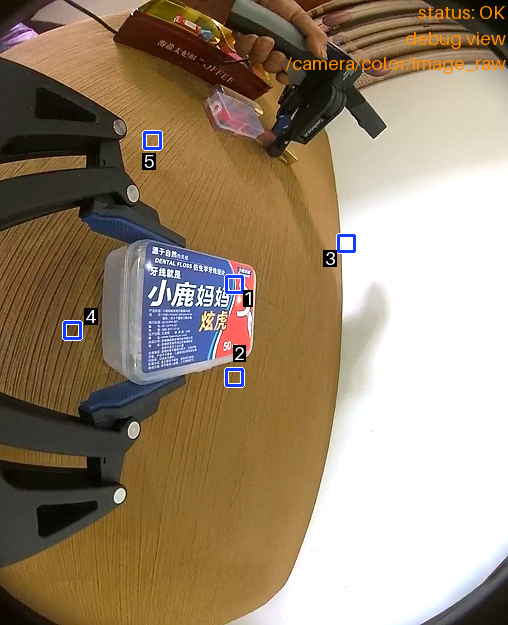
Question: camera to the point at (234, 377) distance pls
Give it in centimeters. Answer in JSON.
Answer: {"result_cm": 19.3}

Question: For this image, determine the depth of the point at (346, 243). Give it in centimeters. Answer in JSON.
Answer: {"result_cm": 42.4}

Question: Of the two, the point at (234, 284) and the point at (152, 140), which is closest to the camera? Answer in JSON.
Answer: {"result": "point at (234, 284)"}

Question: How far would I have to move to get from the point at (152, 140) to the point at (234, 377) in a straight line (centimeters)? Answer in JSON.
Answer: {"result_cm": 22.0}

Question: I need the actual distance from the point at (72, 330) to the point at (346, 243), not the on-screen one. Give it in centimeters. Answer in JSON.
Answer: {"result_cm": 45.9}

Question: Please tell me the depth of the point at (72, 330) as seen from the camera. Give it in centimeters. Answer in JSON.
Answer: {"result_cm": 11.1}

